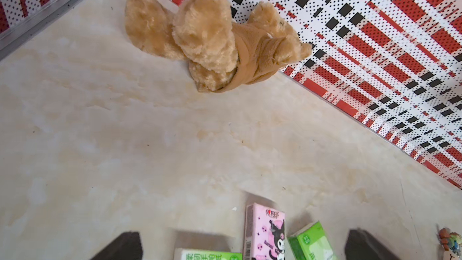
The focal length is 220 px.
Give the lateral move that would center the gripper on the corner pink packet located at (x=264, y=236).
right by 29 mm
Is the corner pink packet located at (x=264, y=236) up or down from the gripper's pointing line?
down
